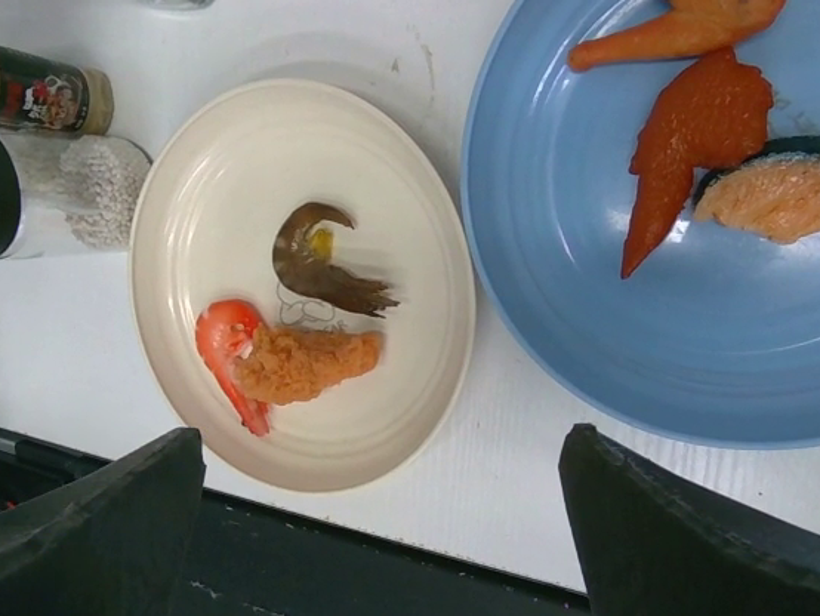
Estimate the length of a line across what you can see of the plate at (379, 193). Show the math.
Actual size: about 19.6 cm
Edge pixels: (236, 89), (367, 482)
Size in pixels = sqrt((367 - 236)^2 + (482 - 89)^2) = 414 px
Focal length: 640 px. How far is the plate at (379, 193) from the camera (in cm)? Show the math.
Depth = focal length * actual size / size in pixels = 640 * 19.6 / 414 = 30.3 cm
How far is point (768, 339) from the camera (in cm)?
23.7
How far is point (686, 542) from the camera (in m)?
0.09
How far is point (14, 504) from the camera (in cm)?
48.0
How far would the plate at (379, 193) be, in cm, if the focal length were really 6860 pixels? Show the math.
Depth = focal length * actual size / size in pixels = 6860 * 19.6 / 414 = 324.8 cm
